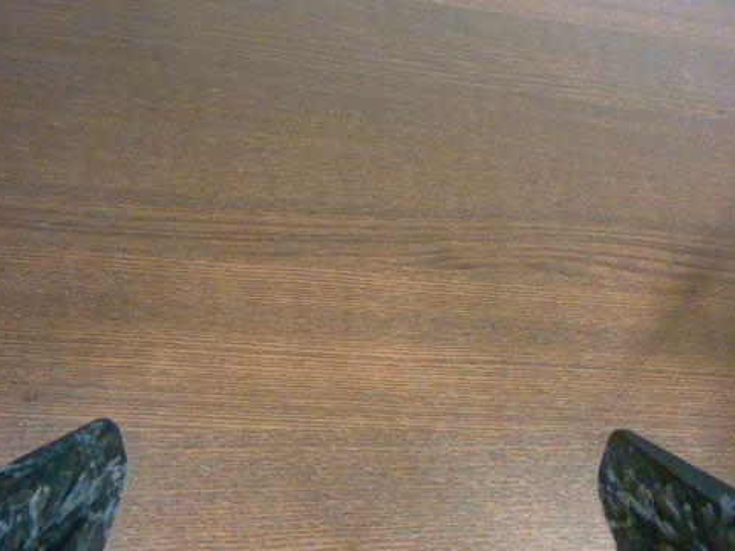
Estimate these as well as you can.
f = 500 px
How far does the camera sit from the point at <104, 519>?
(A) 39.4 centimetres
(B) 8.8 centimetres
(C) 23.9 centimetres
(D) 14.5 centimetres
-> B
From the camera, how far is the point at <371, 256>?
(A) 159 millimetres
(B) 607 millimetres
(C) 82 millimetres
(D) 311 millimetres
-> D
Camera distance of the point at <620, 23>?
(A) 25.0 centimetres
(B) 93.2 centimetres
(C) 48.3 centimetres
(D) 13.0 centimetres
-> C
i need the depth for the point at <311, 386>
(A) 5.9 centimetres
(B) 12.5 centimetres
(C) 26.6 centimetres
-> C
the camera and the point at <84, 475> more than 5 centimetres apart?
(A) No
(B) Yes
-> B
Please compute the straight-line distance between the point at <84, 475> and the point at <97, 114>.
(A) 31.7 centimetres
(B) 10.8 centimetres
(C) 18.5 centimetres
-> A
